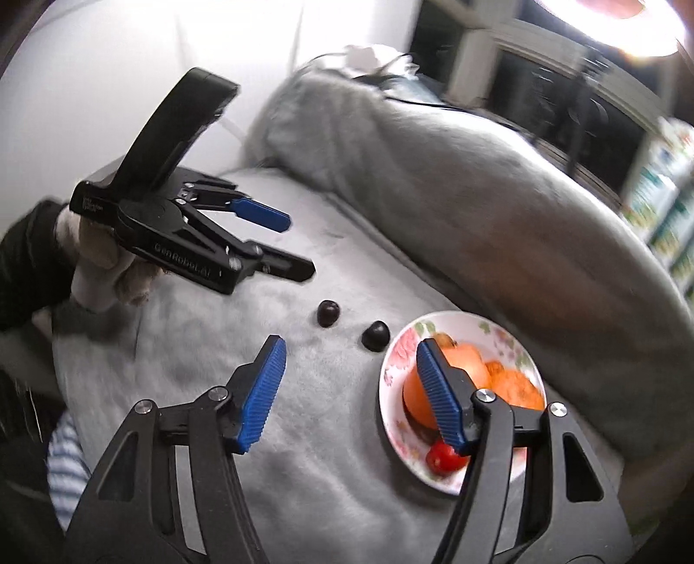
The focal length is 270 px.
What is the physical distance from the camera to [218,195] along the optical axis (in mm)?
192

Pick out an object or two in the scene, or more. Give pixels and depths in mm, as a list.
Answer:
- small red fruit [440, 462]: 141 mm
- floral white plate [397, 369]: 211 mm

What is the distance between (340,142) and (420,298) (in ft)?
0.819

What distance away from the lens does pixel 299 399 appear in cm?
20.0

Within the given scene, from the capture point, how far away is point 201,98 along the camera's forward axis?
9.6 cm

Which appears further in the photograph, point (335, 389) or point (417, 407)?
point (335, 389)

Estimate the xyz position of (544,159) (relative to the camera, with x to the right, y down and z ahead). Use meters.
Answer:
(0.200, -0.117, 0.200)

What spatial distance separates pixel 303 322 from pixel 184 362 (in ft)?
0.403

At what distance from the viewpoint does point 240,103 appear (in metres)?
0.376

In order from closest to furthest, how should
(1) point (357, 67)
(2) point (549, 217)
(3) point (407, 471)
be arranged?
(3) point (407, 471) < (2) point (549, 217) < (1) point (357, 67)

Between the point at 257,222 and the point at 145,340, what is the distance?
0.534 feet

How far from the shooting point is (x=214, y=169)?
430mm

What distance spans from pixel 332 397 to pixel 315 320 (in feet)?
0.265

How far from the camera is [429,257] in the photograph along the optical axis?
0.319m

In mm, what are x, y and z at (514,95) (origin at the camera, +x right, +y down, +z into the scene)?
(633, -681, 699)

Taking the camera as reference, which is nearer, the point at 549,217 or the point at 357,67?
the point at 549,217

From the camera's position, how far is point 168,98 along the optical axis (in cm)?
8.9

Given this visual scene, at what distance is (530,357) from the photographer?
0.226 metres
